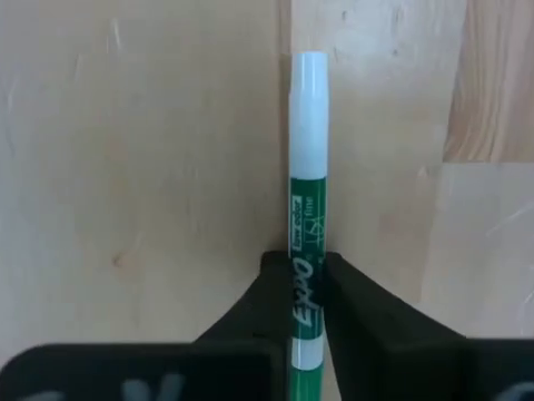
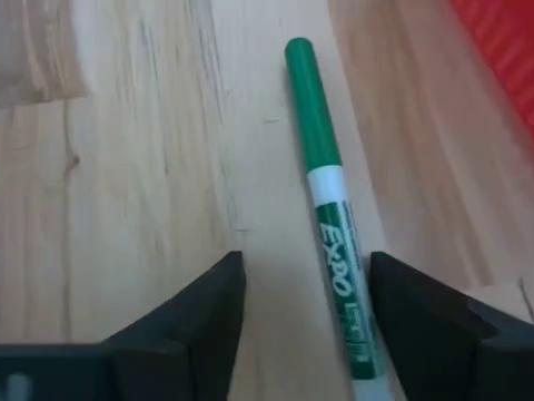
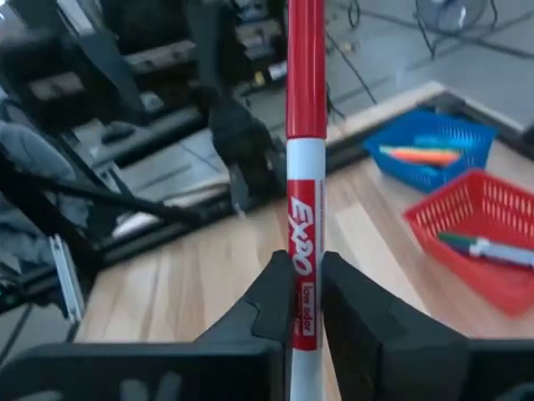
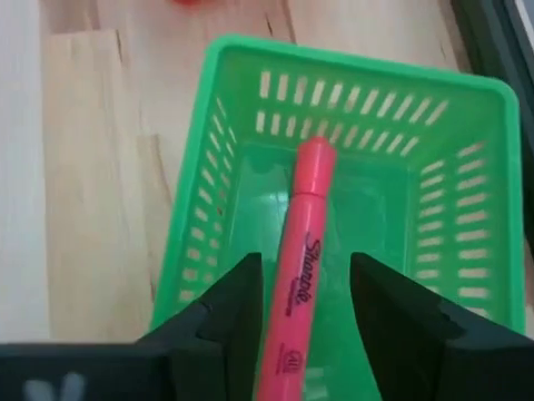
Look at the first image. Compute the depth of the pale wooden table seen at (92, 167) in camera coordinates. about 9.0 cm
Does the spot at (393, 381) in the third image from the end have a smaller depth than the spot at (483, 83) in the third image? yep
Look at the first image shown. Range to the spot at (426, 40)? about 8.6 cm
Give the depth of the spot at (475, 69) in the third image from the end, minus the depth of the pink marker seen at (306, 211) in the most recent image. -4.4 cm
